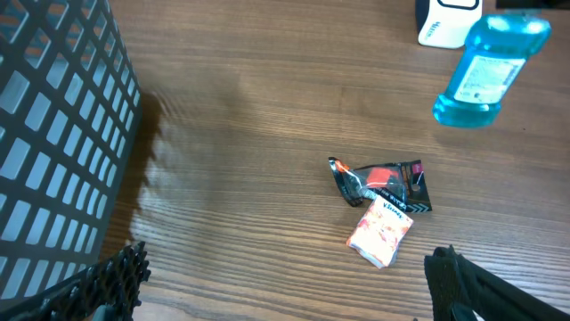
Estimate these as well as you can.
<question>The mouthwash bottle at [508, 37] — how much sideways and how much up or down to line up? Use a full sentence.</question>
<answer>To center the mouthwash bottle on the tool axis, the gripper moves 22.6 cm to the right and 5.8 cm up.</answer>
<question>How far must the jaws travel forward to reach the level of the mouthwash bottle? Use a full sentence.</question>
<answer>The mouthwash bottle lies ahead of the gripper tips, along the gripper axis, by 24.6 cm.</answer>
